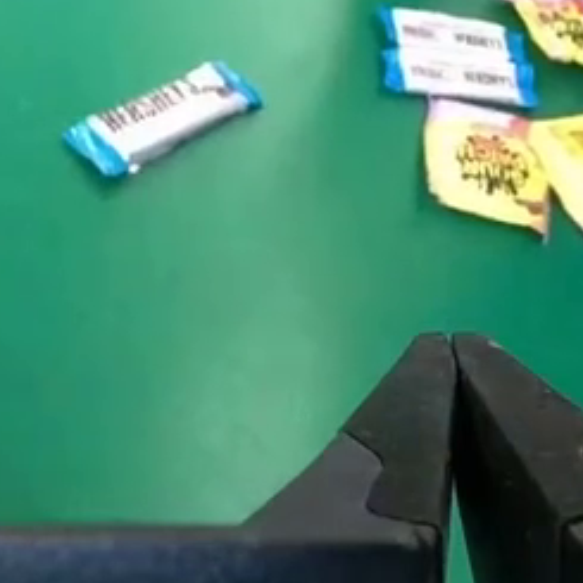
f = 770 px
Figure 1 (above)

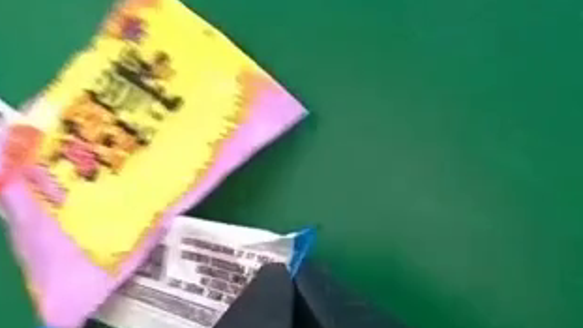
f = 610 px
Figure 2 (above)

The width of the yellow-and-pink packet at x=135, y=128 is 8.3 cm.
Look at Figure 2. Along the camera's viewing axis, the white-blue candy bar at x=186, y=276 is 14.0 cm out.
